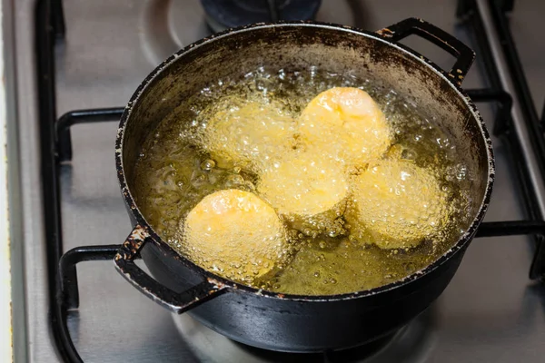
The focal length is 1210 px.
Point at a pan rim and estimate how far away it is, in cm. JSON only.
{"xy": [295, 296], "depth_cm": 71.2}
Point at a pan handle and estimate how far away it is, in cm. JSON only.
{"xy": [154, 286], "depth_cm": 71.7}
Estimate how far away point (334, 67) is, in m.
0.895
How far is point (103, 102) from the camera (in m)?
0.989
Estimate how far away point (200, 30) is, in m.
1.034
